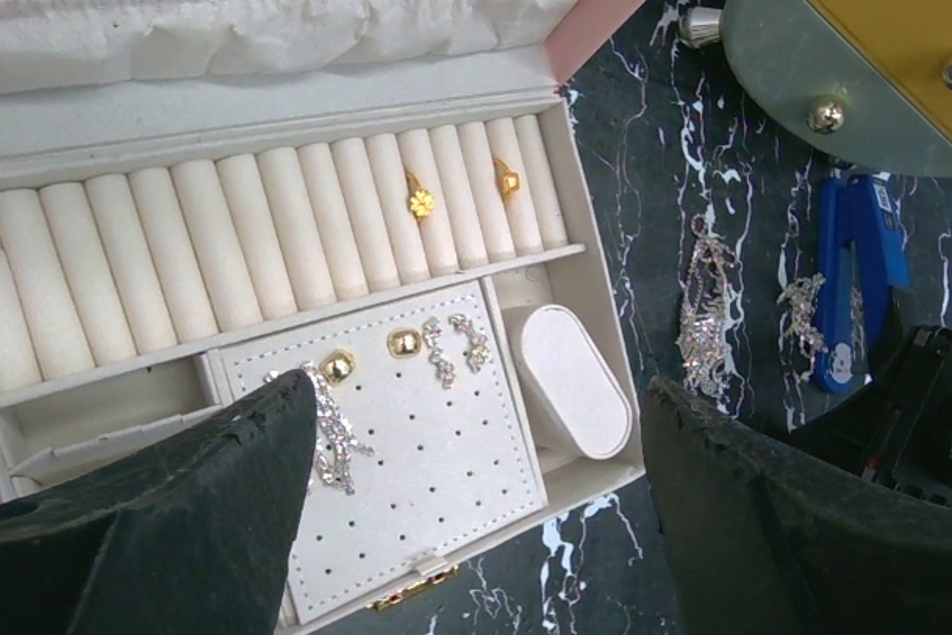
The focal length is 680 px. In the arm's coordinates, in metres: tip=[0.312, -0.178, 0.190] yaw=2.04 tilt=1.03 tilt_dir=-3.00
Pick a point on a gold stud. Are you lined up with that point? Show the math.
Gold stud: at (404, 338)
Going straight down, the gripper lands at: (341, 376)
Offset right in the picture ≈ 0.024 m
Offset up in the picture ≈ 0.014 m
Picture right, in the arm's axes = (cos(yaw), sin(yaw)) = (cos(2.04), sin(2.04)) = (-0.452, 0.892)
Picture up, in the arm's axes = (-sin(yaw), cos(yaw)) = (-0.892, -0.452)
Move = offset right · picture right + offset up · picture up = 0.024 · (-0.452, 0.892) + 0.014 · (-0.892, -0.452) = (-0.023, 0.015) m
Goal = tip + move = (0.312, -0.178) + (-0.023, 0.015) = (0.289, -0.163) m
Length of the move = √((-0.023)² + 0.015²) = 0.027 m
Lined up (within 0.02 m)? 0.027 ≥ 0.02, so no
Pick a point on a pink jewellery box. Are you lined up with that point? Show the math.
Pink jewellery box: at (219, 132)
Going straight down, the gripper lands at: (341, 376)
Offset right in the picture ≈ -0.043 m
Offset up in the picture ≈ 0.080 m
Picture right, in the arm's axes = (cos(yaw), sin(yaw)) = (cos(2.04), sin(2.04)) = (-0.452, 0.892)
Picture up, in the arm's axes = (-sin(yaw), cos(yaw)) = (-0.892, -0.452)
Move = offset right · picture right + offset up · picture up = -0.043 · (-0.452, 0.892) + 0.080 · (-0.892, -0.452) = (-0.052, -0.075) m
Goal = tip + move = (0.312, -0.178) + (-0.052, -0.075) = (0.260, -0.253) m
Length of the move = √((-0.052)² + (-0.075)²) = 0.091 m
Lined up (within 0.02 m)? 0.091 ≥ 0.02, so no
